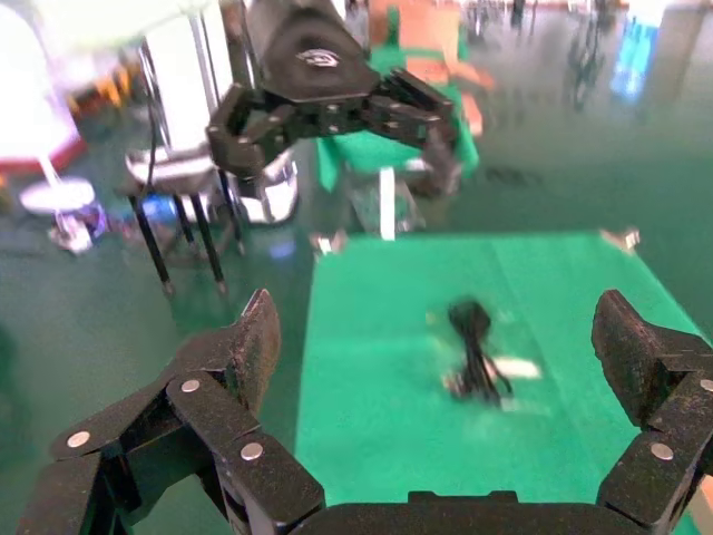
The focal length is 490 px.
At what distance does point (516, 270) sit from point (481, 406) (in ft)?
1.038

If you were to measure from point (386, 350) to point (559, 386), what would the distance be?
24.4 centimetres

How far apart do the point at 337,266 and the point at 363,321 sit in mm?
153

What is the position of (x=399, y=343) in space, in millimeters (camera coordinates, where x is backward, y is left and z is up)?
(-711, -64, -112)

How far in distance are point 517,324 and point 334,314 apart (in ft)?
0.932

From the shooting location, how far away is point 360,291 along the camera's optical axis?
2.682 feet

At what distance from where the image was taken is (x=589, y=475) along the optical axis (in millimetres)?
517

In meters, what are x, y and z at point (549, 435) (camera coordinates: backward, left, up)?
(-0.563, -0.233, -0.203)

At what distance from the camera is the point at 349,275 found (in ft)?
2.799

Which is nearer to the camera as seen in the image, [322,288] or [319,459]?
[319,459]

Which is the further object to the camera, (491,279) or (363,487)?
(491,279)

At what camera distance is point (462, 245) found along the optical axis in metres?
0.911

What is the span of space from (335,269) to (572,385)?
1.428 ft

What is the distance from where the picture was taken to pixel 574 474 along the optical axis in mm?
520

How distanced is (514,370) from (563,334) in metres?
0.112

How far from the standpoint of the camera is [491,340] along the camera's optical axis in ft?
2.305

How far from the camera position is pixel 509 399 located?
0.611 m

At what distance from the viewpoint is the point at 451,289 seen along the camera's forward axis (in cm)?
80.8

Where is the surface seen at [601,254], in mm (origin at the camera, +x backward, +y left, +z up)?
(-869, -457, 24)

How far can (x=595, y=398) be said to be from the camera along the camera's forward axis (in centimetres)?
60.3
